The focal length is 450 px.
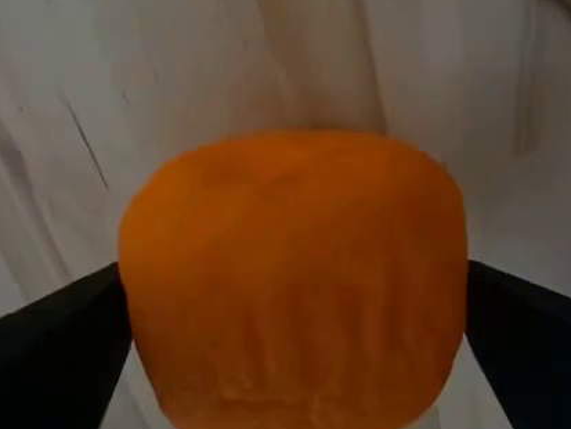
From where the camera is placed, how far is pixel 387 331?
85 mm

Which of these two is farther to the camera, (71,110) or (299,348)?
(71,110)

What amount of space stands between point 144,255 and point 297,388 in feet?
0.126

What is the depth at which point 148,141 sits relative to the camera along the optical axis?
0.434 ft

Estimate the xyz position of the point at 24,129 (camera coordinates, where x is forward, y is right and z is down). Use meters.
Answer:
(0.136, -0.082, -0.027)

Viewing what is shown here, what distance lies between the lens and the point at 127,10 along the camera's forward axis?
117mm

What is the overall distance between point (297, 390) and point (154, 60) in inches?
3.66

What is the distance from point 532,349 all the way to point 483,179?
0.178ft

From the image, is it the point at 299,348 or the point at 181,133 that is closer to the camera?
the point at 299,348

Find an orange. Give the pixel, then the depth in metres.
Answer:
[292,284], 0.080 metres

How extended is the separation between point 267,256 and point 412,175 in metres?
0.032

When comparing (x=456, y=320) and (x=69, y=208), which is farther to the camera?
(x=69, y=208)

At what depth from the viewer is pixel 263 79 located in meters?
0.121

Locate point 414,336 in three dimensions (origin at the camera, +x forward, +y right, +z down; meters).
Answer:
(0.087, 0.024, 0.023)

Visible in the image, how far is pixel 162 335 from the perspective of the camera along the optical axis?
0.084 m

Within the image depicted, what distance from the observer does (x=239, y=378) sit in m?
0.085

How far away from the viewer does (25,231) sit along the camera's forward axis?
15.2 cm

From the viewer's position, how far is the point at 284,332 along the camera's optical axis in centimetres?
8.2
